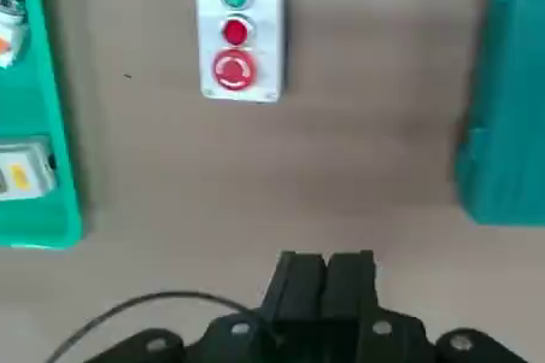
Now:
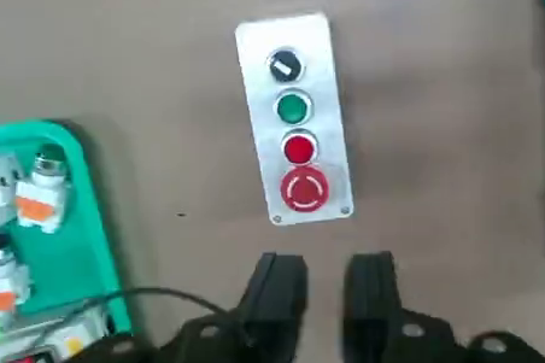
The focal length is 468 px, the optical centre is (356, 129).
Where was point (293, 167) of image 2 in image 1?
[227, 47]
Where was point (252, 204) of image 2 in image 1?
[193, 78]
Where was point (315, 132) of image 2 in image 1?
[252, 19]
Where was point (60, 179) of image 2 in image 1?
[17, 18]
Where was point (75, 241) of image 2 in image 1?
[26, 79]
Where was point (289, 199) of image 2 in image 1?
[218, 76]
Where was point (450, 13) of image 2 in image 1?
out of view
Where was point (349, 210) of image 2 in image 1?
[273, 97]
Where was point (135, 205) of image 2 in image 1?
[86, 58]
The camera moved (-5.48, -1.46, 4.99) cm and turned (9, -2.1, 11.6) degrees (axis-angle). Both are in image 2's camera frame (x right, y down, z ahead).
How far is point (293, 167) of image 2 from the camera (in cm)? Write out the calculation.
Match in image 1: (227, 47)
Lens distortion: small
With the camera's turn undone = (227, 47) rotated by (-9, 2.1, -11.6) degrees = (240, 146)
Parallax in x = 240 - 293 = -53 px
Pixels from centre = 240 - 356 = -116 px
Depth = (focal length · move right - pixels from centre · move ahead) / parallax = (468 · (-5.48) - (-116) · 4.99) / (-53) = (-2564.64 - (-578.84)) / (-53) = -1985.8 / (-53) = 37.5 cm
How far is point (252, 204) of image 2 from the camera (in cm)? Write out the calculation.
Match in image 1: (193, 78)
Lens distortion: small
With the camera's turn undone = (193, 78) rotated by (-9, 2.1, -11.6) degrees = (212, 183)
Parallax in x = 212 - 252 = -40 px
Pixels from centre = 212 - 356 = -144 px
Depth = (focal length · move right - pixels from centre · move ahead) / parallax = (468 · (-5.48) - (-144) · 4.99) / (-40) = (-2564.64 - (-718.56)) / (-40) = -1846.08 / (-40) = 46.2 cm
